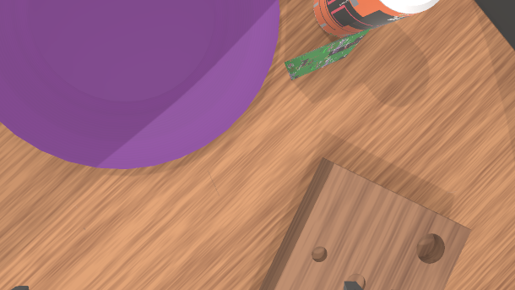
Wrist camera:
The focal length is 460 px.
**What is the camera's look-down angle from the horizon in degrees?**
about 80 degrees

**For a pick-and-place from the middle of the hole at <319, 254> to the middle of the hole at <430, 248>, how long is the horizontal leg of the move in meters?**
about 0.096 metres

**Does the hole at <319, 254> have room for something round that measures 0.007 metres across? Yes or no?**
yes

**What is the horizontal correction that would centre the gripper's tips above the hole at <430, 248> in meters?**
about 0.214 metres

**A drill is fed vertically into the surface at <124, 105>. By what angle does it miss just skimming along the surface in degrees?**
about 73 degrees

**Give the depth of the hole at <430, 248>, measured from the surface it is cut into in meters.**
about 0.017 metres

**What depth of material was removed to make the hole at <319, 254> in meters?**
about 0.008 metres

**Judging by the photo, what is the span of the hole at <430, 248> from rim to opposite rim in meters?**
about 0.026 metres

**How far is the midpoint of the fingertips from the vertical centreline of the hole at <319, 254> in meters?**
about 0.131 metres

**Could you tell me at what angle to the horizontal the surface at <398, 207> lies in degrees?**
about 0 degrees

